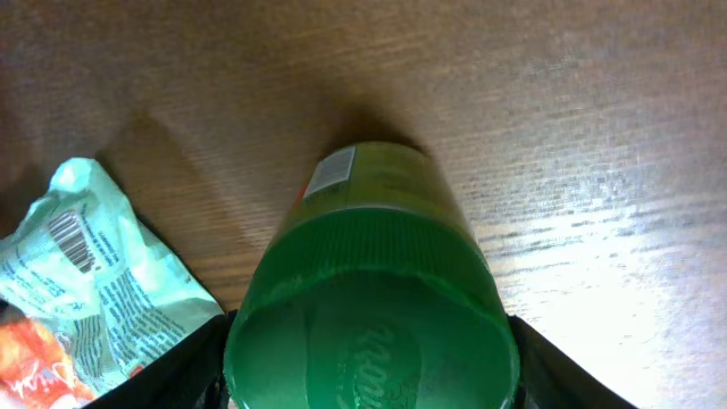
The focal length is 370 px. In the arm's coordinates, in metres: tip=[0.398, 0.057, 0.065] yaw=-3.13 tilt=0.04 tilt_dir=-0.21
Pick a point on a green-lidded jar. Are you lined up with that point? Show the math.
Green-lidded jar: pixel (369, 330)
Going straight down, the gripper lands at: (367, 216)
Gap right in the picture ≈ 0.003 m
Gap up in the picture ≈ 0.021 m, after correcting for the viewing angle (in raw pixels, the point is below the landing spot)
Picture right, in the arm's axes = (cos(yaw), sin(yaw)) = (cos(-3.13), sin(-3.13)) = (-1.000, -0.012)
Picture up, in the arm's axes = (-sin(yaw), cos(yaw)) = (0.012, -1.000)
Move = gap right · picture right + gap up · picture up = 0.003 · (-1.000, -0.012) + 0.021 · (0.012, -1.000) = (-0.003, -0.021) m
New position = tip + move = (0.398, 0.057) + (-0.003, -0.021) = (0.395, 0.036) m
Distance to move = √((-0.003)² + (-0.021)²) = 0.021 m
Lined up (within 0.02 m)? 0.021 ≥ 0.02, so no
